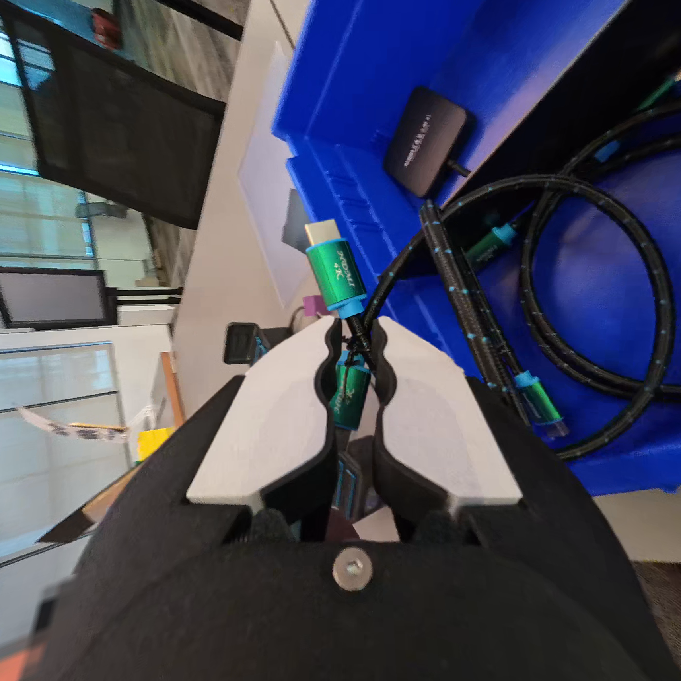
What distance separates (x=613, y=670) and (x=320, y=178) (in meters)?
0.26

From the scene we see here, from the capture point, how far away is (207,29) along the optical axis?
2.49 m

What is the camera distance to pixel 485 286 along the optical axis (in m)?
0.22

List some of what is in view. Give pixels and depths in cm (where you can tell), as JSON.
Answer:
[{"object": "green HDMI plug", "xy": [348, 398], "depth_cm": 13.0}, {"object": "pale table", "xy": [222, 253], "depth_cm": 71.2}, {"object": "blue bin", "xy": [346, 100], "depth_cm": 23.4}, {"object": "black divider", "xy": [594, 71], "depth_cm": 11.6}, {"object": "braided black cable", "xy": [364, 327]}, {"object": "small dark box", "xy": [427, 140], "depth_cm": 23.2}]

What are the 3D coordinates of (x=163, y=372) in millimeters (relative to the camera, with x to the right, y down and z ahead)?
(-731, 137, 1370)

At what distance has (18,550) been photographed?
3260 mm

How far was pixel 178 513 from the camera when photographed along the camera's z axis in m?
0.06

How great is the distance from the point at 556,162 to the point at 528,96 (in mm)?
66

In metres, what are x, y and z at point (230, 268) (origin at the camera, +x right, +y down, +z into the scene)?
(-0.223, -0.147, 0.674)

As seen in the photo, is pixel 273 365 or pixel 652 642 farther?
pixel 273 365

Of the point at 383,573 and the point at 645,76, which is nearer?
the point at 383,573

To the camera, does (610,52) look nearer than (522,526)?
No

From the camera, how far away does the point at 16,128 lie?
4.69 metres

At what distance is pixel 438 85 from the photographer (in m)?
0.23

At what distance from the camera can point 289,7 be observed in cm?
38.7

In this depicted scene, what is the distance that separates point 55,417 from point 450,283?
513.2cm

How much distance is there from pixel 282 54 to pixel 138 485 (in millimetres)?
537

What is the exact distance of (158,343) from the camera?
4.80 m
